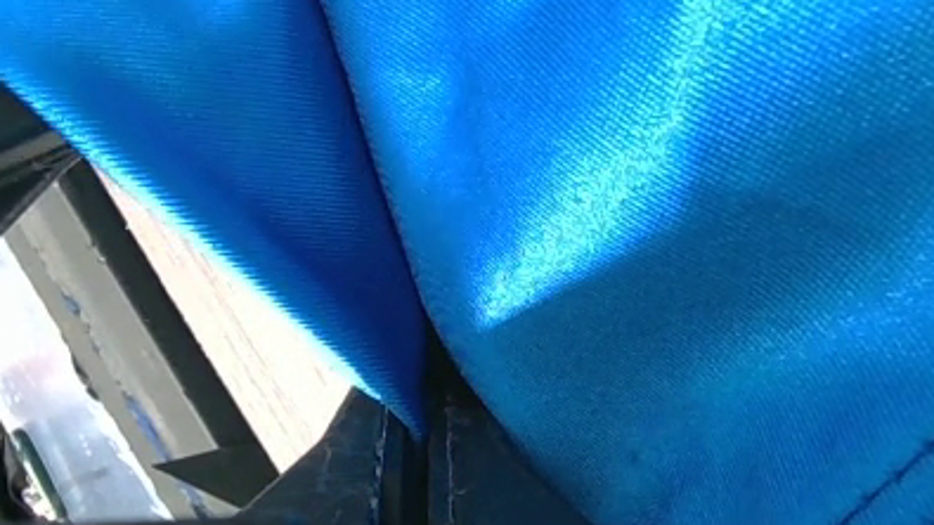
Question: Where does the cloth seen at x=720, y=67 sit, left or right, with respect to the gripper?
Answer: right

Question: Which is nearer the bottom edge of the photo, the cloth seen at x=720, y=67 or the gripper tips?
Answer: the gripper tips

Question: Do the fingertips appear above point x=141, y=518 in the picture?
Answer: yes

